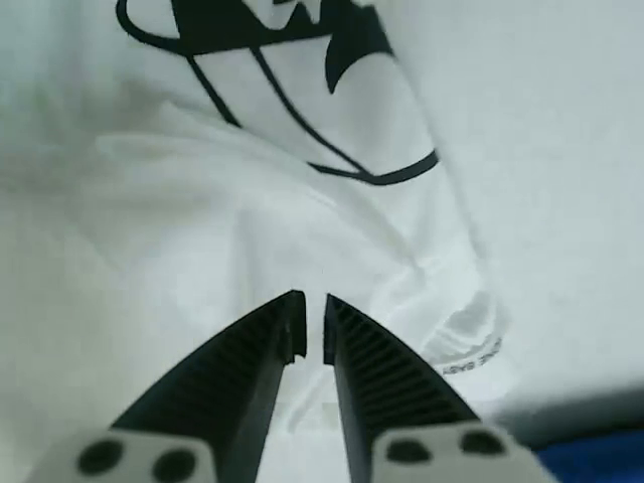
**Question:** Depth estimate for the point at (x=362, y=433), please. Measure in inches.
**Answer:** 3.3

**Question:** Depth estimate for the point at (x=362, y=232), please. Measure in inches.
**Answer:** 6.9

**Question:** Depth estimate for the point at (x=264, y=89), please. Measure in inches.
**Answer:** 6.1

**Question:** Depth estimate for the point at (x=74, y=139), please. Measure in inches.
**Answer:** 6.5

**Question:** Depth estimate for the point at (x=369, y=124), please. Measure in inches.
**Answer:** 6.2

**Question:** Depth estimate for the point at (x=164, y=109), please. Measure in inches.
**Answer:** 6.2

